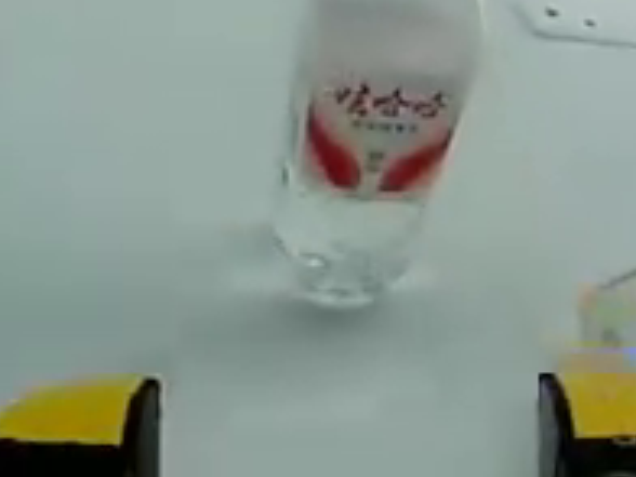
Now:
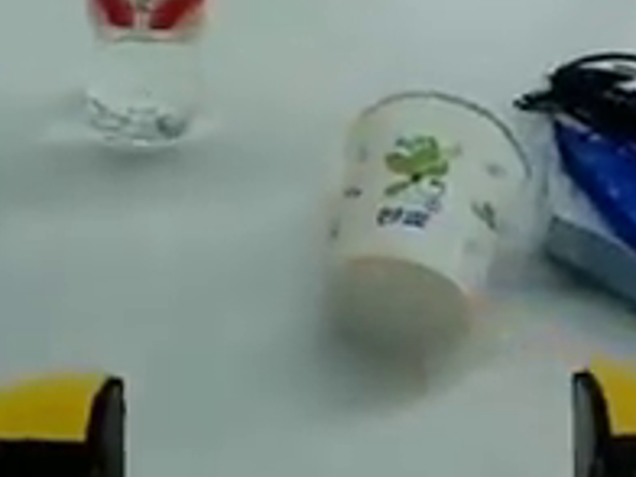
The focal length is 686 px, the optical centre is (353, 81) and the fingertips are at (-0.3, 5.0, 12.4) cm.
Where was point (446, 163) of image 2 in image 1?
out of view
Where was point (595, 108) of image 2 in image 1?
out of view
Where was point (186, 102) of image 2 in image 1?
[397, 256]
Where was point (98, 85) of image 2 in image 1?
[291, 229]
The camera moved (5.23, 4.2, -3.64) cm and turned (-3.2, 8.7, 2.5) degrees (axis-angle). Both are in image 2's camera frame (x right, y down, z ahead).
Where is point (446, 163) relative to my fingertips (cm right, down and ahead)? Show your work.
Same point in image 1: out of view, so can't triangulate
Depth ≈ 23.6 cm
Right of the camera = (x - centre x) · depth / focal length = (446 - 353) · 23.6 / 686 = 3.2 cm
Down from the camera = (y - centre y) · depth / focal length = (163 - 81) · 23.6 / 686 = 2.8 cm
From the fingertips = (right, down, depth) - fingertips = (3.2, 2.8, 23.6) - (-0.3, 5.0, 12.4) = (3.5, -2.2, 11.2) cm
Between the fingers? no
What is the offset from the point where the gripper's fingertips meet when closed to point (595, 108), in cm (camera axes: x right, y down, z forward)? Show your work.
Same point in image 1: out of view, so can't triangulate
Depth ≈ 34.6 cm
Right of the camera ≈ 12.8 cm
Down from the camera ≈ 1.4 cm
From the fingertips = (right, down, depth) - fingertips = (12.8, 1.4, 34.6) - (-0.3, 5.0, 12.4) = (13.1, -3.6, 22.2) cm
Between the fingers? no
